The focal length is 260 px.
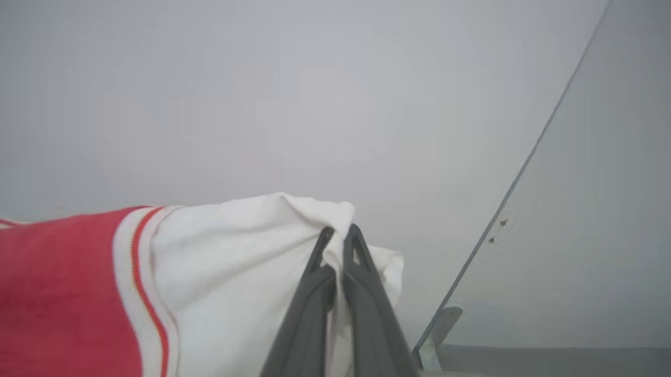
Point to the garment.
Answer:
(236, 252)

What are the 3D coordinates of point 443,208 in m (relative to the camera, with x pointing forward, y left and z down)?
(0.298, -0.126, 0.025)

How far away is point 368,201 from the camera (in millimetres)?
284

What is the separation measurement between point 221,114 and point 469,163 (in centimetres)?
25.9

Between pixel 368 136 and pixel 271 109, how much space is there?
96mm

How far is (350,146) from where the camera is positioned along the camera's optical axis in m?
0.255

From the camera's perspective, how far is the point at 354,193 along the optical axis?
27.8cm

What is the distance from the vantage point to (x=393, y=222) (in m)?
0.300

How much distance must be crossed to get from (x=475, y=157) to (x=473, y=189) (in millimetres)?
39

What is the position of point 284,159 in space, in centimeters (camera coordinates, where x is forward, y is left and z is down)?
(25.5, 4.9, -2.6)

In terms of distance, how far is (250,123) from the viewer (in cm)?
24.5

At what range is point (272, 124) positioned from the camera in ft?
0.803

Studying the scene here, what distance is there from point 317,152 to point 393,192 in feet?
0.312

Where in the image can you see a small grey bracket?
(443, 320)

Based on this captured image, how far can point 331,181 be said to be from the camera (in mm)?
270

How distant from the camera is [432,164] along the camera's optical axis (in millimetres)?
271
